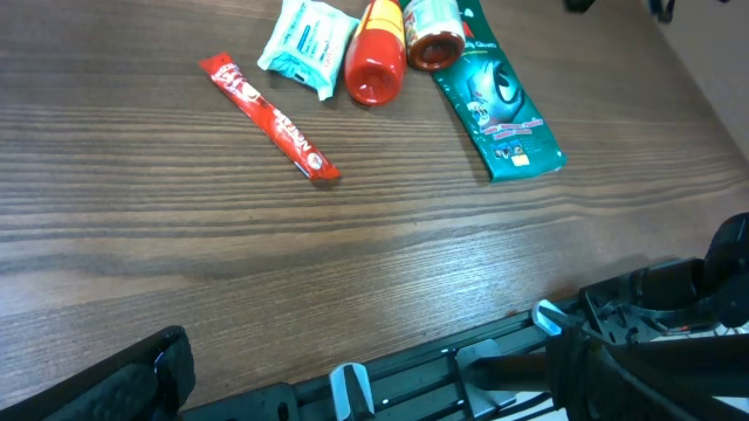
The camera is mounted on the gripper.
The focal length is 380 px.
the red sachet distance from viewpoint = 33.0 cm
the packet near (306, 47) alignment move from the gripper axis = left: 6.5 cm, then up: 5.4 cm
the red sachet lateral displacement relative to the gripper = left: 8.8 cm
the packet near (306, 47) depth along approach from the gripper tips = 31.6 cm
